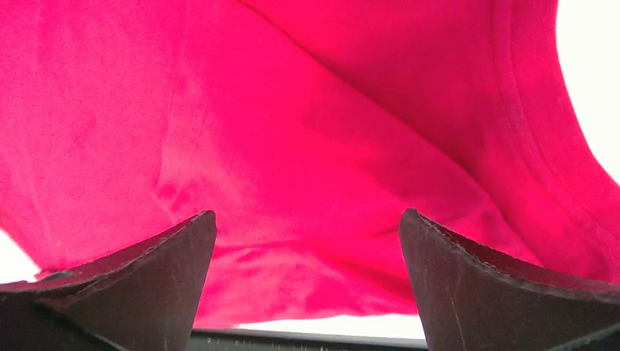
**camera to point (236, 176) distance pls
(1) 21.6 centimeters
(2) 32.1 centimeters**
(1)

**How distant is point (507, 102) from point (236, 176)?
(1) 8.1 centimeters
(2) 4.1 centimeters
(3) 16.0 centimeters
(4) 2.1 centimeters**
(3)

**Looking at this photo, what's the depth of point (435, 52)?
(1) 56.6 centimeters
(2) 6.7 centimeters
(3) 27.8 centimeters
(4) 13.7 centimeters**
(4)

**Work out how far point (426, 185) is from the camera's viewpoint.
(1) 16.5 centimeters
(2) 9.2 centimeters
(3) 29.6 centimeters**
(1)

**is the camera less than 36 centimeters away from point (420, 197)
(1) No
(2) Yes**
(2)

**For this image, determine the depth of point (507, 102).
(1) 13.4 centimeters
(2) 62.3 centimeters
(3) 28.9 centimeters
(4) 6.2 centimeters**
(1)

